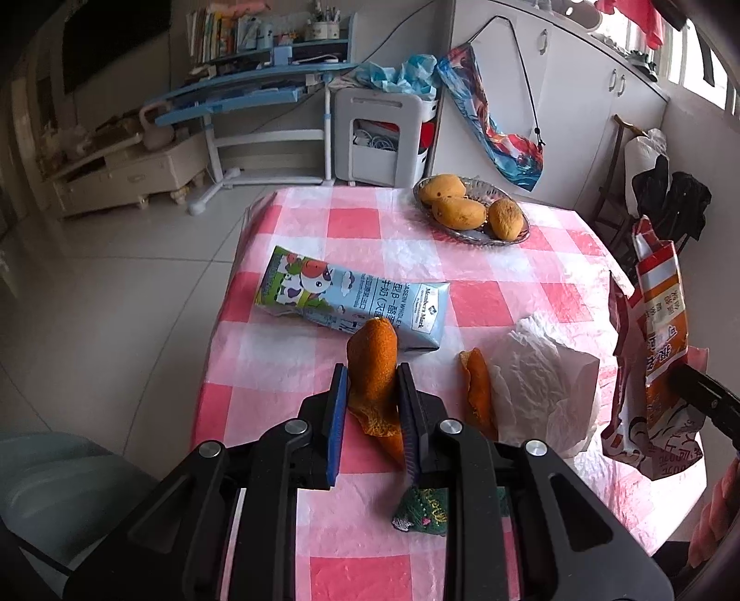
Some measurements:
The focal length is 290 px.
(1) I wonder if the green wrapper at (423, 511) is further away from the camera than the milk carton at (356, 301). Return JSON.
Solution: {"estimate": false}
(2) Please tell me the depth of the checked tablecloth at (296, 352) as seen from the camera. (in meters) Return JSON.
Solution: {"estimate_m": 0.199}
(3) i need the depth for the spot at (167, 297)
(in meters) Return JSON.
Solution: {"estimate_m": 0.764}
